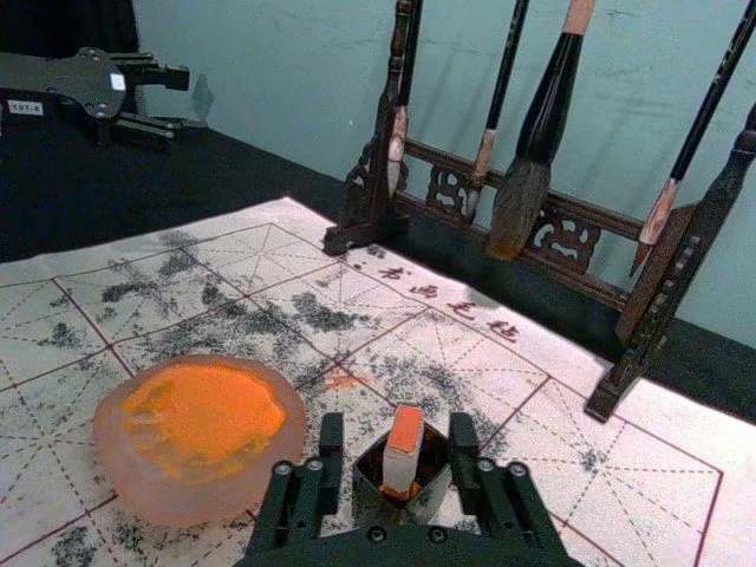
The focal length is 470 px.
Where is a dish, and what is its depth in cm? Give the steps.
Location: (202, 507)
Edge pixels: (98, 459), (305, 418)
Size in pixels = sqrt((305 - 98)**2 + (459 - 418)**2) = 211 px
Real size ~ 9.3 cm
Depth = focal length * real size / size in pixels = 470 * 9.3 / 211 = 20.7 cm
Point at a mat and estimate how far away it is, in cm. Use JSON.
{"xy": [638, 462], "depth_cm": 25.1}
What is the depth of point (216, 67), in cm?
70.1
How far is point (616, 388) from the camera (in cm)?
27.1
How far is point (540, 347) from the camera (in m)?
0.331
